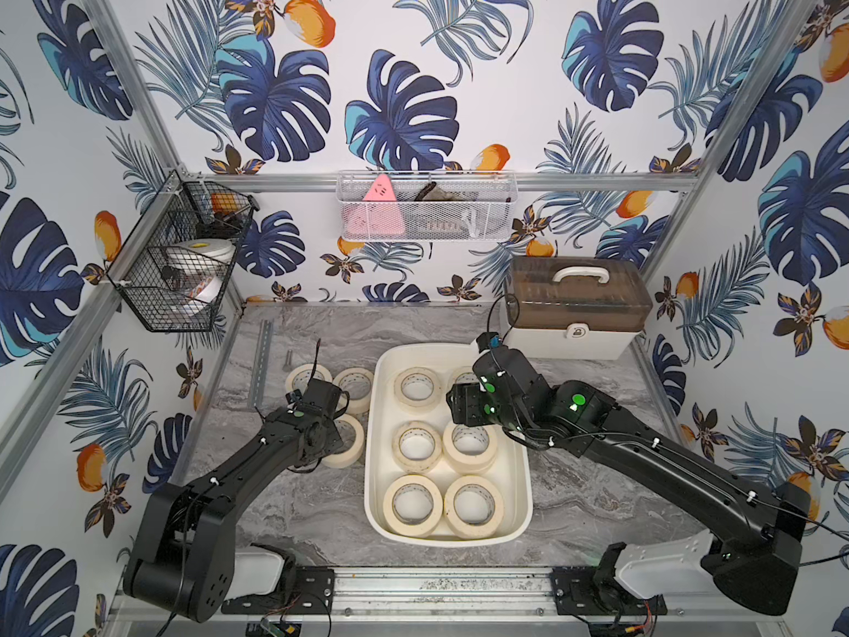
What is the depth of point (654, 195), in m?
0.992
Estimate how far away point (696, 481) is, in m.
0.434
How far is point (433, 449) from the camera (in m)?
0.907
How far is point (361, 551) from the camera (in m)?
0.811
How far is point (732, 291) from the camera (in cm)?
86.6
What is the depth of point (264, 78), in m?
0.796
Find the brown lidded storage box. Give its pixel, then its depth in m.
(579, 308), 0.970 m
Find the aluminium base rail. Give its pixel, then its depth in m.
(392, 592), 0.768 m
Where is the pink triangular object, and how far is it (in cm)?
(379, 214), 88.6 cm
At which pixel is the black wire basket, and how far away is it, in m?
(175, 266), 0.824 m
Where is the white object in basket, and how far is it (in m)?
(193, 266), 0.822 m
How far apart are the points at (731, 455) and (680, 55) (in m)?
0.806
